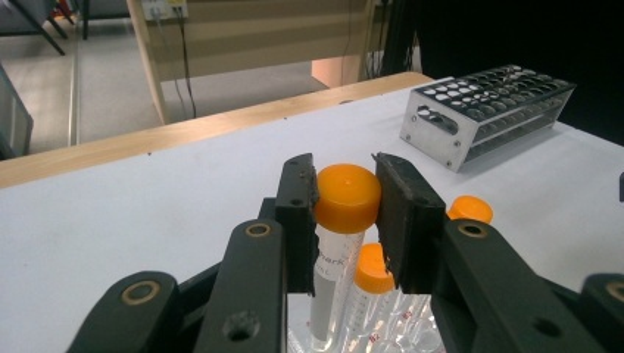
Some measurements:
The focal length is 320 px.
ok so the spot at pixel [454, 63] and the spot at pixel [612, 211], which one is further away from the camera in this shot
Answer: Farther: the spot at pixel [454, 63]
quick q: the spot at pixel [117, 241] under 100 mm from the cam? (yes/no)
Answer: No
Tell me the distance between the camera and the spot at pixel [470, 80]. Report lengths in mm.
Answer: 459 mm.
